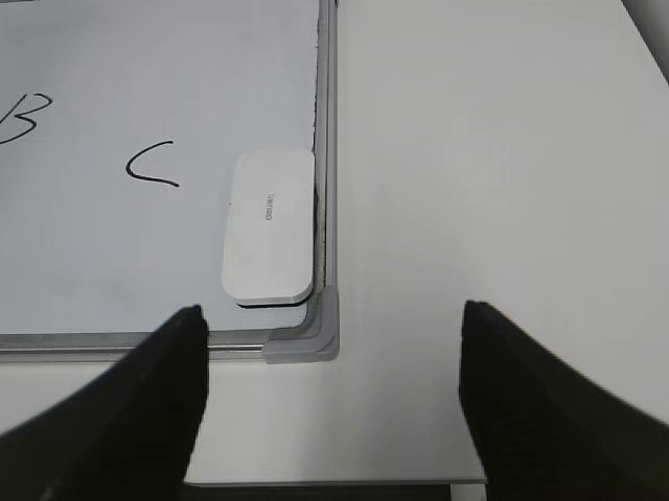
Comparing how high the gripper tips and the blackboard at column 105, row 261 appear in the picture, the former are lower.
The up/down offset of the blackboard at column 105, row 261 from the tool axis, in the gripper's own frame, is 11 cm down.
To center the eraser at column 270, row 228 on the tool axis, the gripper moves 4 cm left and 7 cm down.
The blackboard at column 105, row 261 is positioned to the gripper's left.
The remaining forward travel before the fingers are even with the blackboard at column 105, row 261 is 25 cm.
